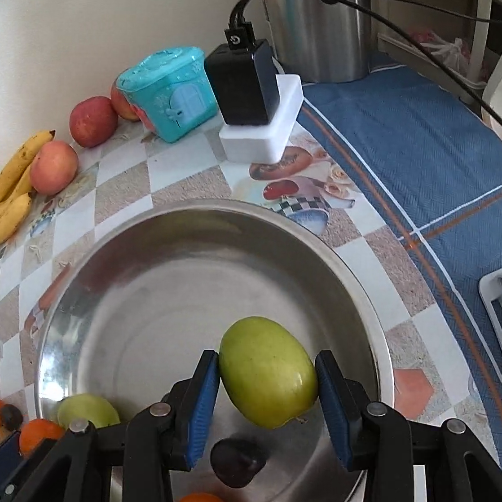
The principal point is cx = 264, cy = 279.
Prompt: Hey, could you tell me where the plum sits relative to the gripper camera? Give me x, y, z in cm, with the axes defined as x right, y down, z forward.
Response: (-1.3, 8.6, 11.6)

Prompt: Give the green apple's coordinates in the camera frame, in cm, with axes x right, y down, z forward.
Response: (0.2, 3.4, 10.4)

